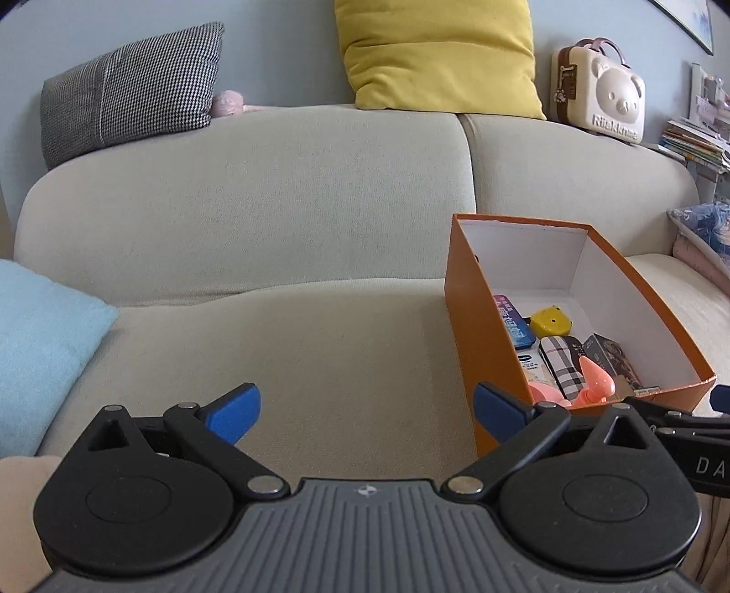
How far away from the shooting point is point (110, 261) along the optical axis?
0.463m

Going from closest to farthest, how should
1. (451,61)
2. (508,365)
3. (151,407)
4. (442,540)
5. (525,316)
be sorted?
(442,540) < (508,365) < (151,407) < (525,316) < (451,61)

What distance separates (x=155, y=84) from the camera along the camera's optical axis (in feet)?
1.327

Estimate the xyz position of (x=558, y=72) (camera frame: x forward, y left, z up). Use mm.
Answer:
(586, -447, 560)

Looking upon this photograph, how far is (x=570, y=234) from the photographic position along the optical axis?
400mm

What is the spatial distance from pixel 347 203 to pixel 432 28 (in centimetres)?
39.0

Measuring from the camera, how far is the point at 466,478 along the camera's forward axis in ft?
0.200

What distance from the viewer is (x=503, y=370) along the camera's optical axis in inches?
8.38

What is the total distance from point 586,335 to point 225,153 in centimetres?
59.2

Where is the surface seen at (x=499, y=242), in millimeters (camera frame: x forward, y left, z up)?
(417, -165, 80)

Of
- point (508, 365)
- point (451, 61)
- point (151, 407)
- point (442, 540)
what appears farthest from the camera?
point (451, 61)

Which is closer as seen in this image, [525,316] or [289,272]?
[525,316]

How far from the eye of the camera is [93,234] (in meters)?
0.443

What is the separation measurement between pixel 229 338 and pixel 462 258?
291mm

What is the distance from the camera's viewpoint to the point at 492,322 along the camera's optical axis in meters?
0.243

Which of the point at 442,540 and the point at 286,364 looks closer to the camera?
the point at 442,540

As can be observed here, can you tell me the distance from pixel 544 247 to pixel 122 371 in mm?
581

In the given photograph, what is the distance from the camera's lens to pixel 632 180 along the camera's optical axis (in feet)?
1.939

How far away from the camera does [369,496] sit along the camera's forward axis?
0.057 m

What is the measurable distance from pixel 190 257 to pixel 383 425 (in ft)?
1.346

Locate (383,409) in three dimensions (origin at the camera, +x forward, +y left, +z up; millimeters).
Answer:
(309, -9, -99)

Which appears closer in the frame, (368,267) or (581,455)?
(581,455)
